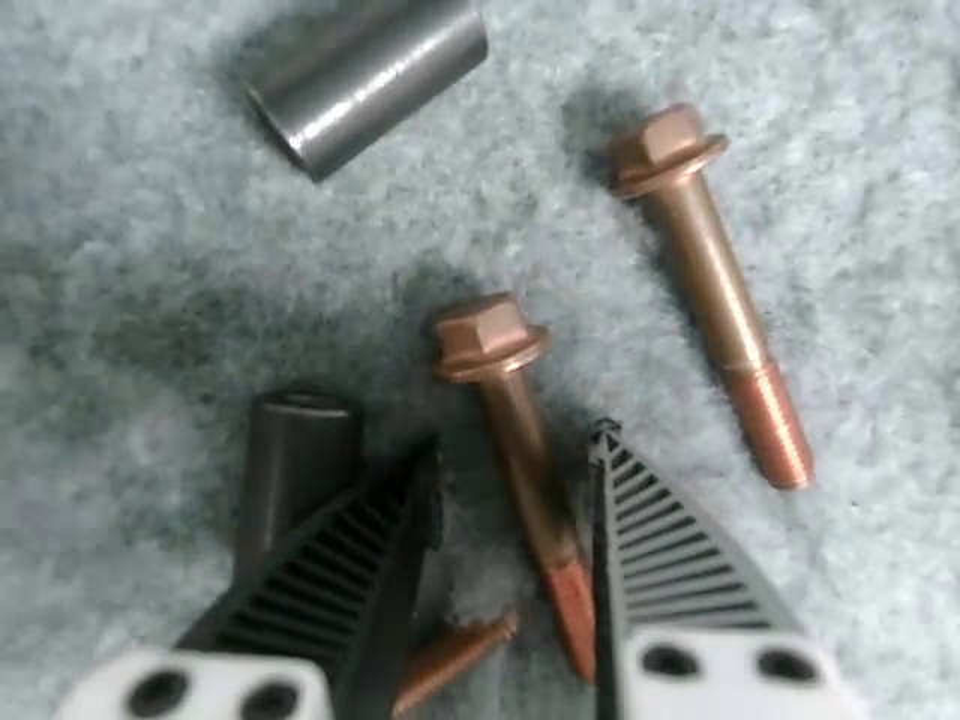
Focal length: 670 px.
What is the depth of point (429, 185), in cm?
11.5
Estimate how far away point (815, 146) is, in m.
0.128
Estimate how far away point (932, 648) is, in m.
0.146
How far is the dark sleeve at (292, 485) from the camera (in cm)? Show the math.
True size ≈ 1.5 cm
Edges: (242, 480), (339, 491)
Size in the image = √((339 − 242)² + (491 − 480)²) = 98 px
Distance from the camera = focal length × true size ÷ size in the image = 670 × 1.5 ÷ 98 = 10.3 cm
